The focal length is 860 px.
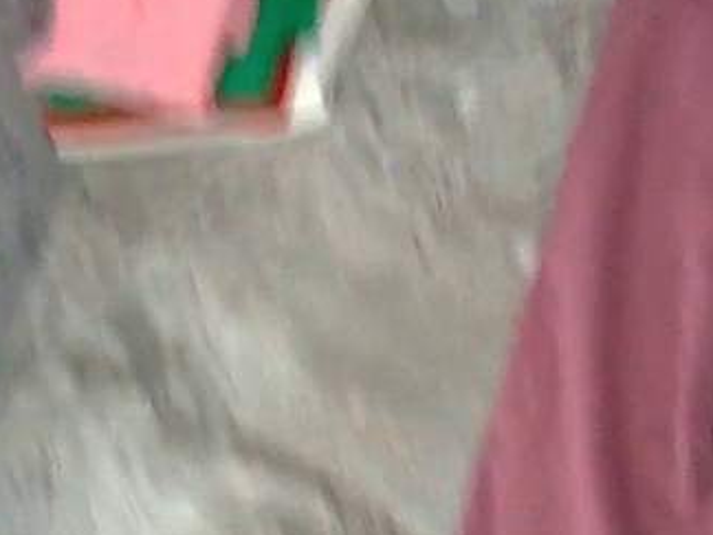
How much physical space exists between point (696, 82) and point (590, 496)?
0.18 metres

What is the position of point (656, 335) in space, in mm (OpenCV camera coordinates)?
(118, 27, 334)

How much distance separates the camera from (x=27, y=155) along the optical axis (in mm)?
742

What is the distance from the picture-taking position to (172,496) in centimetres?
48.4

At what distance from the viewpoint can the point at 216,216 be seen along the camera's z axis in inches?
21.60

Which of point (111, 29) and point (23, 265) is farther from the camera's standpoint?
point (23, 265)

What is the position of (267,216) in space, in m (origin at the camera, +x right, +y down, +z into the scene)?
(-0.053, -0.030, 0.516)

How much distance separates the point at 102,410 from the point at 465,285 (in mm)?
278

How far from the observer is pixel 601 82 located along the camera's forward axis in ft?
1.29

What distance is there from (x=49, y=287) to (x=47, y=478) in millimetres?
154

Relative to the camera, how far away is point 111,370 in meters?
0.56

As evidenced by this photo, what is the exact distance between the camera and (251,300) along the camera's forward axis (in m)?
0.50

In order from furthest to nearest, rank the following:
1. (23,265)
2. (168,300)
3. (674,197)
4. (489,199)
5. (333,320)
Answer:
1. (23,265)
2. (168,300)
3. (333,320)
4. (489,199)
5. (674,197)

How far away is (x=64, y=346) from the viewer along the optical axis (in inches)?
24.12

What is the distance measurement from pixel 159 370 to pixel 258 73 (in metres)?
0.19

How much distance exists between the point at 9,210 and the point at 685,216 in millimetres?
579

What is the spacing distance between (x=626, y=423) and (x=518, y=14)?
0.731ft

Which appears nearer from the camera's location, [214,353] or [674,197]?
[674,197]

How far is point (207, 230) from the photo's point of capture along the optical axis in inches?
21.62

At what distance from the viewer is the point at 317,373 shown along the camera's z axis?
0.45 m

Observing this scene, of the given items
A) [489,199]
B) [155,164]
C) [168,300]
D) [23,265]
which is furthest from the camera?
[23,265]

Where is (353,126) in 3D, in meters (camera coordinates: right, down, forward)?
(-0.002, -0.080, 0.494)
